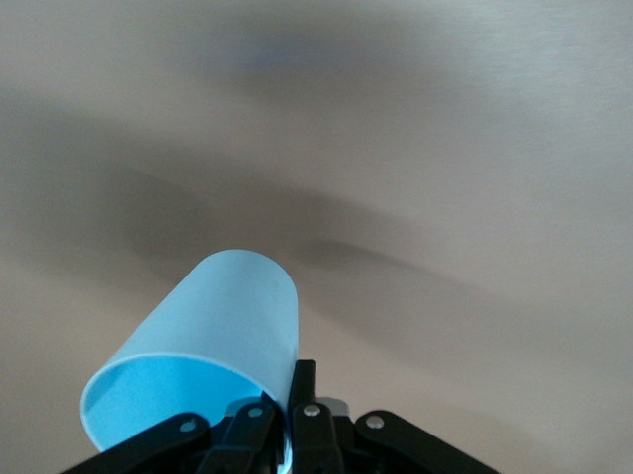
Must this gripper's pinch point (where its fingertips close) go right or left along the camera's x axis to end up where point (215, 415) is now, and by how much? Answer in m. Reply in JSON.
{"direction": "left", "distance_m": 0.037}

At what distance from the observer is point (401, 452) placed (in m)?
0.095

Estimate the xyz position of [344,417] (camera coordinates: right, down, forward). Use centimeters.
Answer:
(0.8, 5.7, 12.1)

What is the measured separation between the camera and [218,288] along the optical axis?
0.152 meters

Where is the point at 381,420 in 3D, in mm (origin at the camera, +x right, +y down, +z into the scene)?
(18, 51, 108)

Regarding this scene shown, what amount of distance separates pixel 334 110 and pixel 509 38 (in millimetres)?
84

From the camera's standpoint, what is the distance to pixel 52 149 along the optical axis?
238 millimetres

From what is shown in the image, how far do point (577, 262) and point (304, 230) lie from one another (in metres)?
0.153

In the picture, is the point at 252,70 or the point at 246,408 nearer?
the point at 246,408

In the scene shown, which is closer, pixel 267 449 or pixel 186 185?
pixel 267 449

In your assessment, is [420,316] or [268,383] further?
[420,316]

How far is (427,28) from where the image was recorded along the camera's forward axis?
0.171 metres

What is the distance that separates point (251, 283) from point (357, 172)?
8.8 centimetres

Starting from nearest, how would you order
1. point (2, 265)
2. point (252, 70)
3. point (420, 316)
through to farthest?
point (252, 70) < point (420, 316) < point (2, 265)

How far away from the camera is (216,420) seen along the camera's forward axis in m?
0.173

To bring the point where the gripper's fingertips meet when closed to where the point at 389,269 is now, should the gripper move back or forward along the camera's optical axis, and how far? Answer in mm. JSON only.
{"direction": "forward", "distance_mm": 69}

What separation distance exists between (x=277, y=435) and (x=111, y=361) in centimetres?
5.9

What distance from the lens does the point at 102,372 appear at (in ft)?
0.423

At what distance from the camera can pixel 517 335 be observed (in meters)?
0.237

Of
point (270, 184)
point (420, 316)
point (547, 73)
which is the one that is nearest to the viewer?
point (547, 73)

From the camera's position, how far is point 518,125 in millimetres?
182

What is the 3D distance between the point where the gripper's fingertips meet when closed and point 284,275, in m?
0.048

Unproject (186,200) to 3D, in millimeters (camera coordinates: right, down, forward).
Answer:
(-83, -23, 238)

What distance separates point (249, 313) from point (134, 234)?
0.154 m

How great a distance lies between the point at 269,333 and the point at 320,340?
0.439 feet

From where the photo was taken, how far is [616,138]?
0.177 m

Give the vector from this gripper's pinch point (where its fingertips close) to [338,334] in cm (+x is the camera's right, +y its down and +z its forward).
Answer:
(2.4, 0.6, 10.0)
